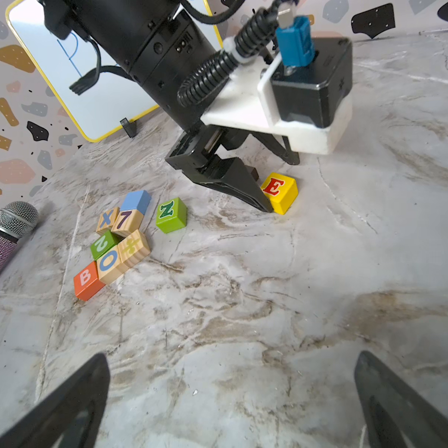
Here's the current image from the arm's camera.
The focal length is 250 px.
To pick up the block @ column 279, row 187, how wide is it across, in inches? 1.3
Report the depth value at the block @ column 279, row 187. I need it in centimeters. 23.6
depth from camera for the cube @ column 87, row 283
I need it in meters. 0.274
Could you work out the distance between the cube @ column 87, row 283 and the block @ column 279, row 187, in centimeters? 22.6
